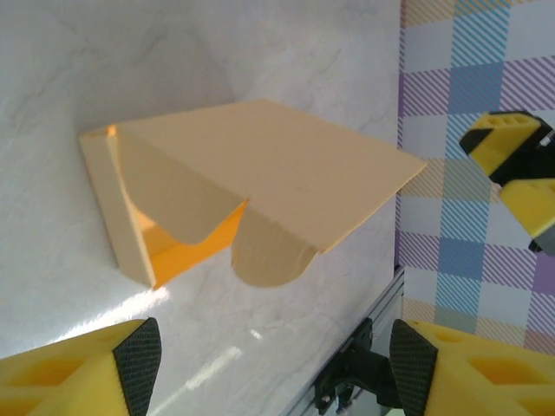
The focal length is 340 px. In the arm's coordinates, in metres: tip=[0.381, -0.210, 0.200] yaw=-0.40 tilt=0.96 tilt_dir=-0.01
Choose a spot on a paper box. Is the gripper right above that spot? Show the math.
Paper box: at (261, 178)
Going straight down, the gripper lands at: (31, 244)
Error right in the image ≈ 0.060 m
Error up in the image ≈ 0.040 m
Image right, in the arm's axes = (cos(yaw), sin(yaw)) = (cos(-0.40), sin(-0.40)) = (0.921, -0.389)
Image up, in the arm's axes = (-sin(yaw), cos(yaw)) = (0.389, 0.921)
Move = error right × image right + error up × image up = 0.060 × (0.921, -0.389) + 0.040 × (0.389, 0.921) = (0.071, 0.014) m
Target = tip + move = (0.381, -0.210) + (0.071, 0.014) = (0.452, -0.196) m
Length of the move = √(0.071² + 0.014²) = 0.072 m
Lined up (within 0.02 m)? 0.072 ≥ 0.02, so no
